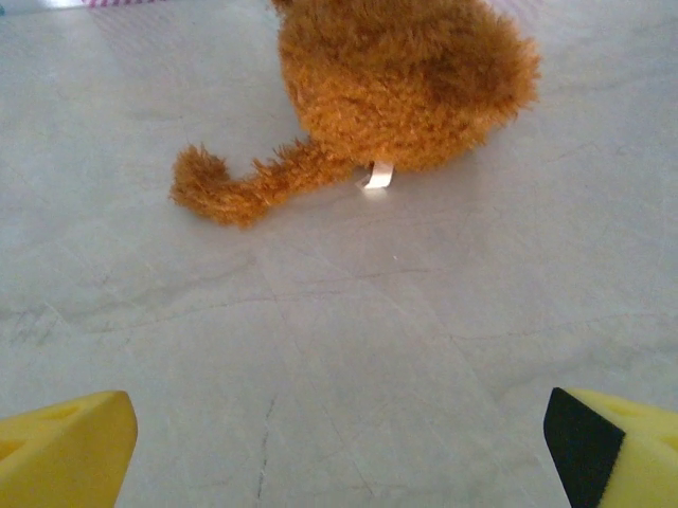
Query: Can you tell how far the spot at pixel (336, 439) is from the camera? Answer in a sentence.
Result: Seen from the camera, the spot at pixel (336, 439) lies at a depth of 147 mm.
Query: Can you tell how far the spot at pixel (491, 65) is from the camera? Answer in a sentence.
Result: Seen from the camera, the spot at pixel (491, 65) lies at a depth of 159 mm.
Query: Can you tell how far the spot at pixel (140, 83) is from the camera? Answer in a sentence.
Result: Seen from the camera, the spot at pixel (140, 83) lies at a depth of 308 mm.
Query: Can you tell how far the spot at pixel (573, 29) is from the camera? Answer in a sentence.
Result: Seen from the camera, the spot at pixel (573, 29) lies at a depth of 290 mm.
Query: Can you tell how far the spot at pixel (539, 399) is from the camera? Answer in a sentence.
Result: Seen from the camera, the spot at pixel (539, 399) lies at a depth of 148 mm.
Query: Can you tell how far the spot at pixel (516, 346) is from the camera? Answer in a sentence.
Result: Seen from the camera, the spot at pixel (516, 346) lies at a depth of 161 mm.
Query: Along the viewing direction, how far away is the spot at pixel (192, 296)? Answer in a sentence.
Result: The spot at pixel (192, 296) is at a depth of 190 mm.
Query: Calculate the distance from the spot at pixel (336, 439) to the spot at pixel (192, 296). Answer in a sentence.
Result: The distance separating the spot at pixel (336, 439) and the spot at pixel (192, 296) is roughly 91 mm.
